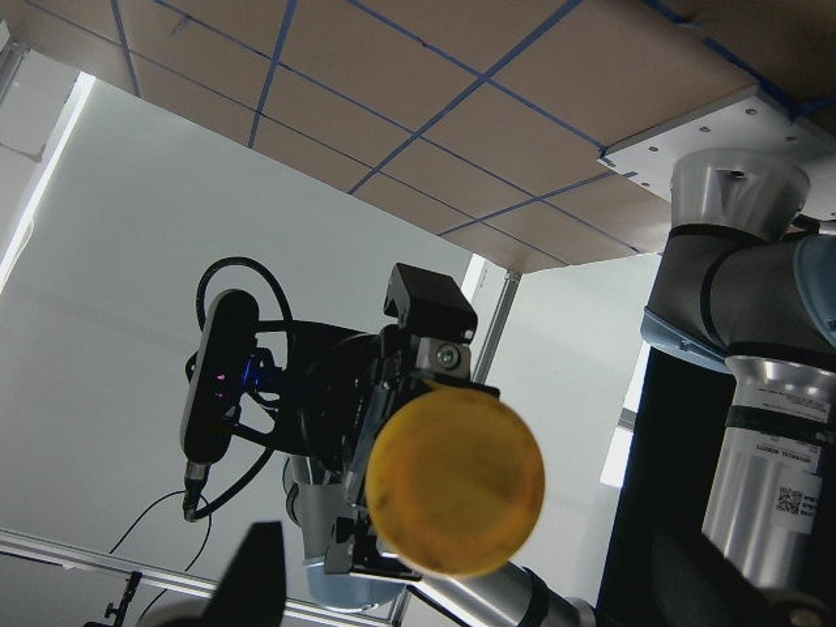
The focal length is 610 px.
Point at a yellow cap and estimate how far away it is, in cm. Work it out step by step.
Location: (453, 476)
Opposite edges: (440, 572), (470, 389)
Size in the image = √((470 − 440)² + (572 − 389)²) = 185 px
Real size ≈ 4.1 cm
Depth = focal length × real size / size in the image = 610 × 4.1 / 185 = 13.5 cm
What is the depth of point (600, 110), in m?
0.724
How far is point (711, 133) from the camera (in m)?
0.676
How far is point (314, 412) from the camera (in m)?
0.298
